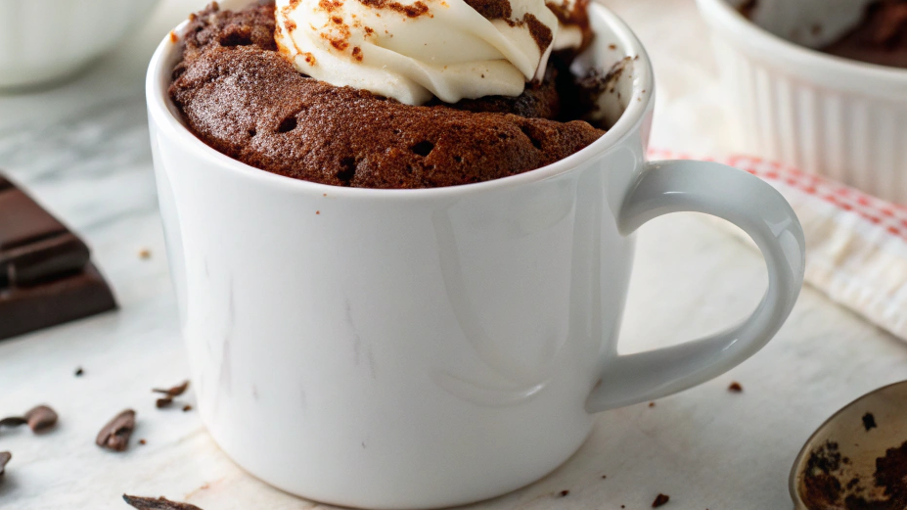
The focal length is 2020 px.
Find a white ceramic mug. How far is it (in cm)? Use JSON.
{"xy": [436, 304], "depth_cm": 34.6}
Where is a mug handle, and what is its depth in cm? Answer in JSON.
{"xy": [733, 341], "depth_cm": 36.8}
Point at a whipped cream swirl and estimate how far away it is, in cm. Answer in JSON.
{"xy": [423, 6], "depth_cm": 35.9}
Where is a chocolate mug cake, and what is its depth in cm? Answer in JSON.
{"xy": [397, 48], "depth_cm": 36.0}
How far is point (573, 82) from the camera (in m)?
0.390
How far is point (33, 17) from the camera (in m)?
0.480
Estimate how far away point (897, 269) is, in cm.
42.2
